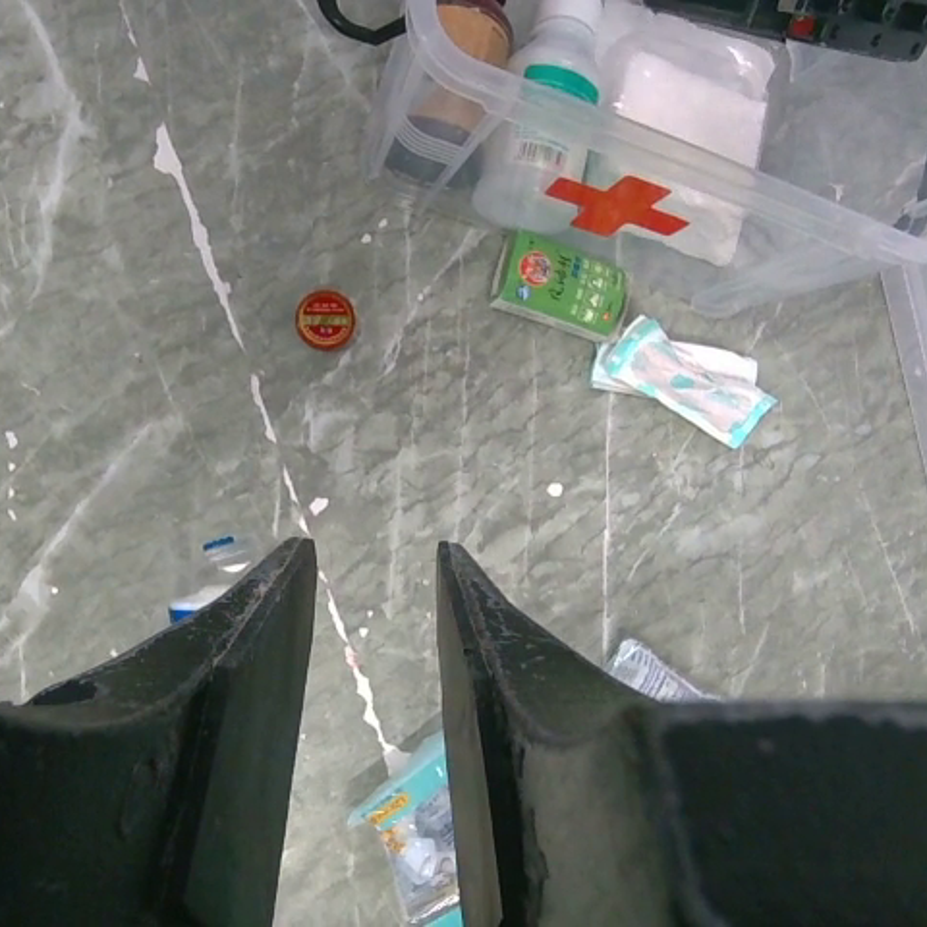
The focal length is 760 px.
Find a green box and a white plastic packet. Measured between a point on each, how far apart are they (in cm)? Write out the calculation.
Green box: at (551, 284), depth ≈ 33.9 cm
White plastic packet: at (723, 406), depth ≈ 37.0 cm
Offset across the image ≈ 10.4 cm
Depth offset = 37.0 − 33.9 = 3.1 cm
Straight-line distance = √(offset across the image² + depth offset²) = √(10.4² + 3.1²) = 10.9 cm
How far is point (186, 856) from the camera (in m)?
0.072
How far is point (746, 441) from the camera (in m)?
0.383
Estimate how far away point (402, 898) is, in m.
0.342
